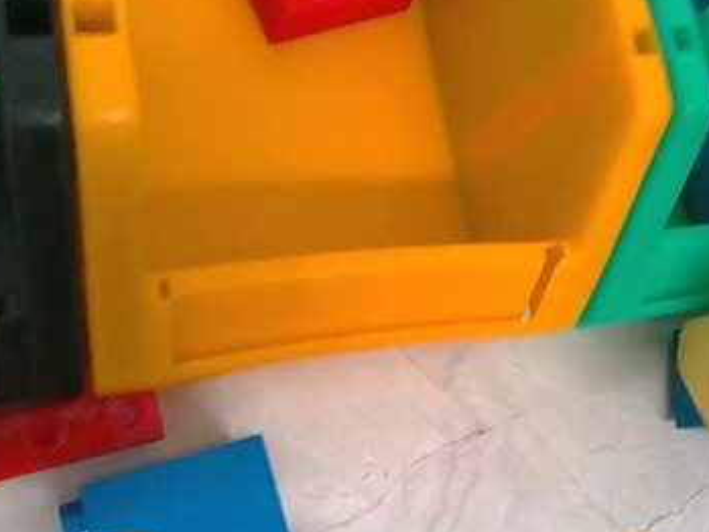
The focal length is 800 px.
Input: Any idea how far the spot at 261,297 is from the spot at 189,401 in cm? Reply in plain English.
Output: It's about 4.7 cm.
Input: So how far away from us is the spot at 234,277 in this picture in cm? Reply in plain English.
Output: That's 16.4 cm.
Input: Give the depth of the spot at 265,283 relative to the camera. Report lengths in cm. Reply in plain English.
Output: That's 16.6 cm.
